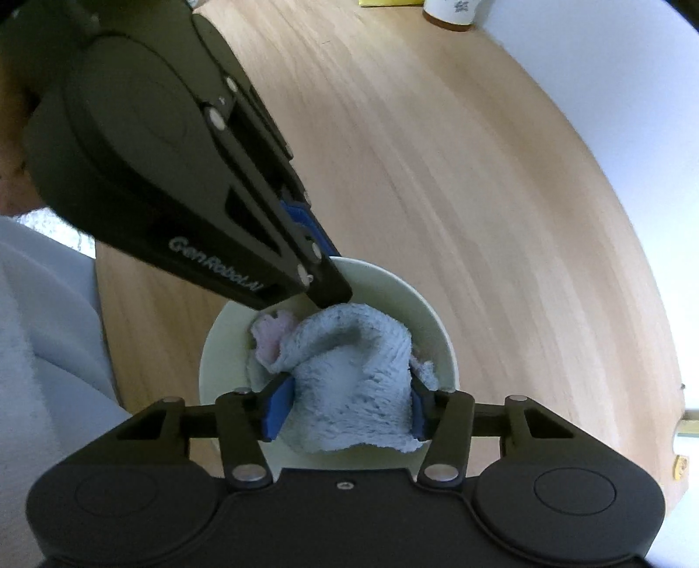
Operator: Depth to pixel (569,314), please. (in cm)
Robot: around 31.6 cm
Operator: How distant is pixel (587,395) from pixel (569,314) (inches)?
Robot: around 4.0 in
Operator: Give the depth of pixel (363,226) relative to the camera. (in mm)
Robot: around 330 mm
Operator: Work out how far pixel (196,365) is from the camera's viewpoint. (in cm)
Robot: around 29.9 cm
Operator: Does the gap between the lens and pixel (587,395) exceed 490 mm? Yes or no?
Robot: no
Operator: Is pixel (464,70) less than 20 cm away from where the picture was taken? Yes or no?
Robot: no
